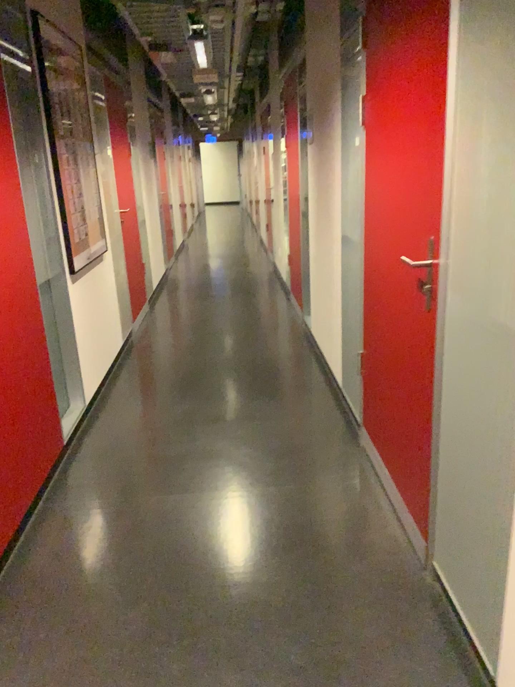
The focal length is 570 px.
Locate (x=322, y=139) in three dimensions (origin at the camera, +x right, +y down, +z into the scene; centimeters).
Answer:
(43, -128, 370)

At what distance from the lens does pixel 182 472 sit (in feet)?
8.84

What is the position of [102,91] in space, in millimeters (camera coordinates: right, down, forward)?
(-1179, -1867, 4344)

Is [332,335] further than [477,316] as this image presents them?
Yes

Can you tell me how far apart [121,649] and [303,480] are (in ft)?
3.66

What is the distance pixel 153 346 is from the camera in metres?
4.70

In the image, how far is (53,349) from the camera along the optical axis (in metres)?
2.98

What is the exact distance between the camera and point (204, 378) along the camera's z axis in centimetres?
389

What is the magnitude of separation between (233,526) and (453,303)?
4.22 feet

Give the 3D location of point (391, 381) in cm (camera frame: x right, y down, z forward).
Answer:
(53, 18, 223)

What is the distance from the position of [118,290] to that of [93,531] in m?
2.53

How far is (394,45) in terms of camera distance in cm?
192

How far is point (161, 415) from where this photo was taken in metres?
3.33

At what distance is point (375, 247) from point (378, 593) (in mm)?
1305

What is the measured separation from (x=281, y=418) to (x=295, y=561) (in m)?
1.21

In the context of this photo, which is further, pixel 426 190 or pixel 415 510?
pixel 415 510

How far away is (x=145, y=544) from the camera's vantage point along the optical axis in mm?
2191

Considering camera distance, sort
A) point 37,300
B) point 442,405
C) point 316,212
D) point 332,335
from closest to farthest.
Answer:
point 442,405
point 37,300
point 332,335
point 316,212

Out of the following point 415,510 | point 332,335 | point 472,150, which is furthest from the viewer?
point 332,335

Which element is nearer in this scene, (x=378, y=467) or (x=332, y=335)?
(x=378, y=467)

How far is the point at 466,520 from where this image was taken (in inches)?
61.0

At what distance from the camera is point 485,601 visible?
56.2 inches

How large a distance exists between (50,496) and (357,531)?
4.45ft
